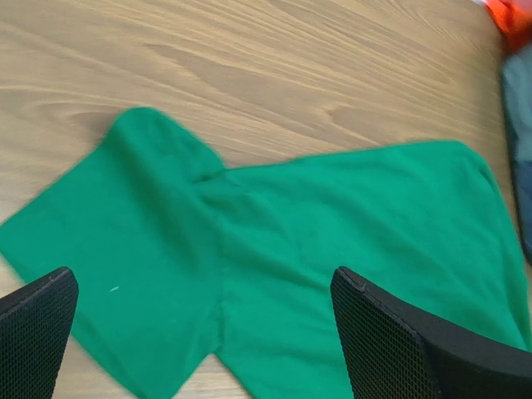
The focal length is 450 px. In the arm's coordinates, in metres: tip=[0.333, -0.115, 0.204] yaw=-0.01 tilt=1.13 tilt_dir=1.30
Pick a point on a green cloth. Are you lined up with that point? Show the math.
Green cloth: pixel (204, 246)
Where the gripper would land if lowered straight down: (83, 294)
Error right in the picture ≈ 0.091 m
Error up in the picture ≈ 0.038 m
Picture right, in the arm's axes = (cos(yaw), sin(yaw)) = (cos(-0.01), sin(-0.01)) = (1.000, -0.010)
Picture up, in the arm's axes = (-sin(yaw), cos(yaw)) = (0.010, 1.000)
Move = error right * picture right + error up * picture up = 0.091 * (1.000, -0.010) + 0.038 * (0.010, 1.000) = (0.091, 0.037) m
Target = tip + move = (0.333, -0.115) + (0.091, 0.037) = (0.424, -0.078) m
Length of the move = sqrt(0.091^2 + 0.037^2) = 0.098 m
Lined up (within 0.02 m)? 0.098 >= 0.02, so no
